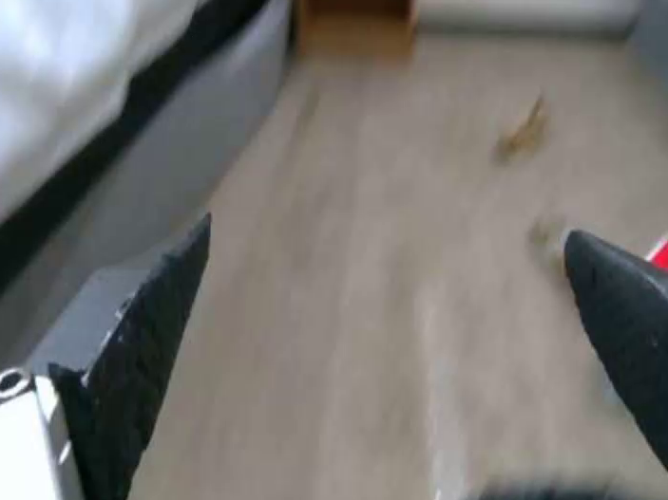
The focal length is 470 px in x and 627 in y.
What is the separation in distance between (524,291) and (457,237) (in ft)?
0.52

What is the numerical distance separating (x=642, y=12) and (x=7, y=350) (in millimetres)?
1942

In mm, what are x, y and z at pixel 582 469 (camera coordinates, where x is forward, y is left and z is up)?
(594, -326, -215)

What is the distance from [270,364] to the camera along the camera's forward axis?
71.5 cm

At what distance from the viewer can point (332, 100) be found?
1.37 m

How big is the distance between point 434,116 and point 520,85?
355mm

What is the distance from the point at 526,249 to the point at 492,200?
0.14 metres

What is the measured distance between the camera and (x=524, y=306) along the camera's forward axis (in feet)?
2.61

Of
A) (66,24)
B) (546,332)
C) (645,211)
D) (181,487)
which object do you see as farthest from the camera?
(645,211)

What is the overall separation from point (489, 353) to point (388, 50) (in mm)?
1074

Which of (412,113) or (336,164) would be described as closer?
(336,164)

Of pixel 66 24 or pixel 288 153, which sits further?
pixel 288 153

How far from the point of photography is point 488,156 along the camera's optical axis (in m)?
1.14

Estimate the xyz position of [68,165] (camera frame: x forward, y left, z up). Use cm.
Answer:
(60.8, 34.1, 8.2)

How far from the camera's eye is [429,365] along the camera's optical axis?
0.71 m

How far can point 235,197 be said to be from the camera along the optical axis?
102.3cm

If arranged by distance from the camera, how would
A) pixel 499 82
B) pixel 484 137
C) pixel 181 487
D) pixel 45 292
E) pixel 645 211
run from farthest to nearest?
pixel 499 82 → pixel 484 137 → pixel 645 211 → pixel 45 292 → pixel 181 487

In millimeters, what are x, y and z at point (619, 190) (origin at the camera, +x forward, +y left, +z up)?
(1038, -657, 104)

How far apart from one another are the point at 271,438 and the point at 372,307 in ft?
0.83

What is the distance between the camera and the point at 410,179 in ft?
3.53

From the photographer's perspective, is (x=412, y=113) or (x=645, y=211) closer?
(x=645, y=211)

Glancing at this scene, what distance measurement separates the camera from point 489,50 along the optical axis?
65.51 inches

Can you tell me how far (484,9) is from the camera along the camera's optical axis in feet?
5.76
